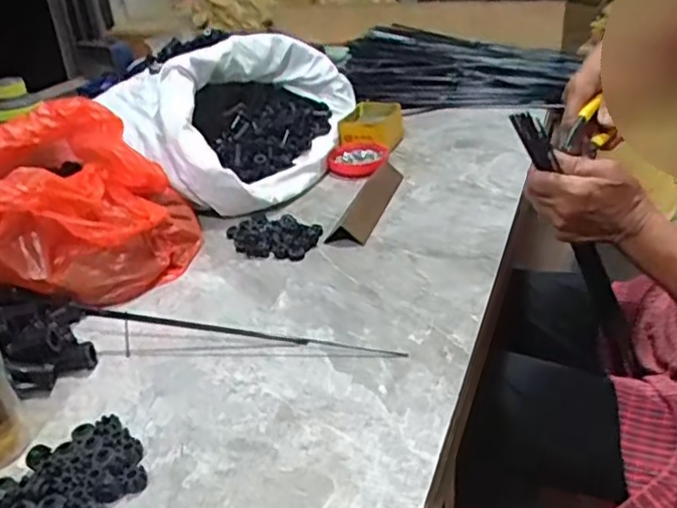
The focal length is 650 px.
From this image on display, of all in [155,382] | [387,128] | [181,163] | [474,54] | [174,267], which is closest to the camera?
[155,382]

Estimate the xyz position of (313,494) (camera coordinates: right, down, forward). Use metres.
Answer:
(-0.017, 0.168, 0.457)

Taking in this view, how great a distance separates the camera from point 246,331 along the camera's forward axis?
61.9cm

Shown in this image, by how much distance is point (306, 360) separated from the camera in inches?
23.12

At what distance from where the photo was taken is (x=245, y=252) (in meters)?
0.768

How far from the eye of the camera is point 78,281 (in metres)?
0.668

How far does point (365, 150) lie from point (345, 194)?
12.1 centimetres

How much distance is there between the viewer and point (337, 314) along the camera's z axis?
2.135ft

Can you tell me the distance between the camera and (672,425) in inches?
26.67

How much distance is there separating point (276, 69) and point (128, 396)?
0.644 m

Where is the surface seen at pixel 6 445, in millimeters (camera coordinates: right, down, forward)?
(-267, 154, 525)

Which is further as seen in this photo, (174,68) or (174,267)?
(174,68)

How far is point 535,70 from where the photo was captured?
1098 mm

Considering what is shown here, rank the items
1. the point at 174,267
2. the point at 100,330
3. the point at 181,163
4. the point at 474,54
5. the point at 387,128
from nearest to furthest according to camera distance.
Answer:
the point at 100,330 → the point at 174,267 → the point at 181,163 → the point at 387,128 → the point at 474,54

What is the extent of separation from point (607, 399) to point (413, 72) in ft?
2.316

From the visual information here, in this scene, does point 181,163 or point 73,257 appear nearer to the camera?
point 73,257

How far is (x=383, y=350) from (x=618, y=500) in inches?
13.96

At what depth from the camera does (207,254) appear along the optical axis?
78.2cm

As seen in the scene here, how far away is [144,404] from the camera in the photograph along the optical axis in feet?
1.817

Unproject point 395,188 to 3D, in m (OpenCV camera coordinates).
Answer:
(0.080, -0.092, 0.920)

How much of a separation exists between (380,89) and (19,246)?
0.780 m

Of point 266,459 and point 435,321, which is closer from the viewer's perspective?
point 266,459

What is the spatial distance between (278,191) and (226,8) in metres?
1.601
